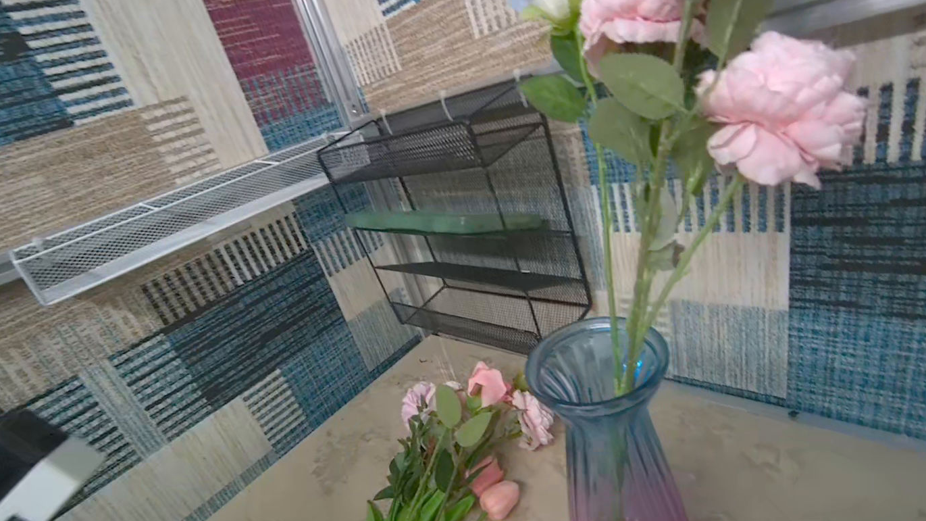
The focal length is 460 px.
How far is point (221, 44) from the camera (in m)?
0.659
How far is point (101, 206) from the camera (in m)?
0.589
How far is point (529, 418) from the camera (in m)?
0.566
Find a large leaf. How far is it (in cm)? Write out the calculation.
Position in the image: (640, 78)
Edges: (606, 86), (683, 86)
Size in pixels = 683 − 606 = 77 px
Real size ≈ 4.0 cm
Depth = focal length × real size / size in pixels = 460 × 4.0 / 77 = 23.9 cm
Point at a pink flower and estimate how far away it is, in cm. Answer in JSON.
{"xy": [784, 107], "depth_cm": 21.2}
